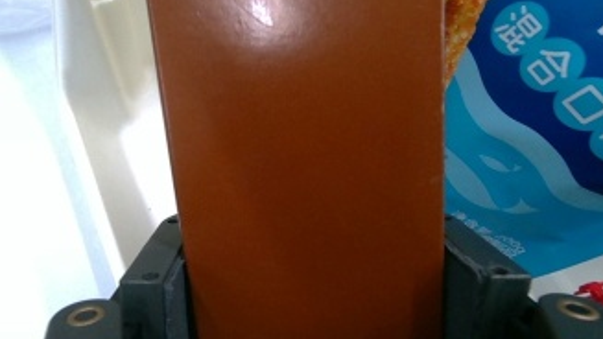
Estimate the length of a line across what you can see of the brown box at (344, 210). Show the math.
Actual span ≈ 4.9 cm
Endpoints: (179, 210), (441, 210)
Span in pixels = 441 - 179 = 262 px
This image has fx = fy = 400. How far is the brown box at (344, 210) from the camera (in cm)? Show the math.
Distance = focal length × actual span / span in pixels = 400 × 4.9 / 262 = 7.5 cm
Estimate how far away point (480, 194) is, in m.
0.16
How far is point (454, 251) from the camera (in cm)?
7.7
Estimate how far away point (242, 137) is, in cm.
7.2
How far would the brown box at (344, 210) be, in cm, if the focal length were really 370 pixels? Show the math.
Distance = focal length × actual span / span in pixels = 370 × 4.9 / 262 = 6.9 cm
